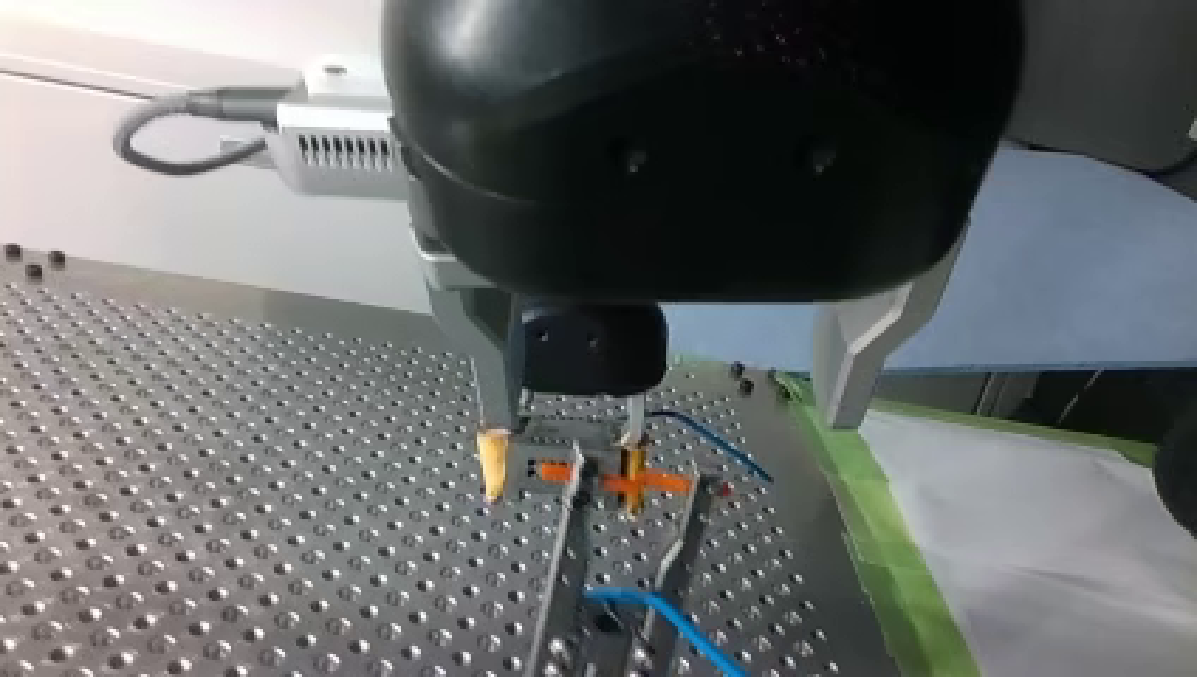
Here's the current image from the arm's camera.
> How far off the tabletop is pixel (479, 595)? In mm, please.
~0 millimetres.
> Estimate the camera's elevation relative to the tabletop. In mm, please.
~254 millimetres.
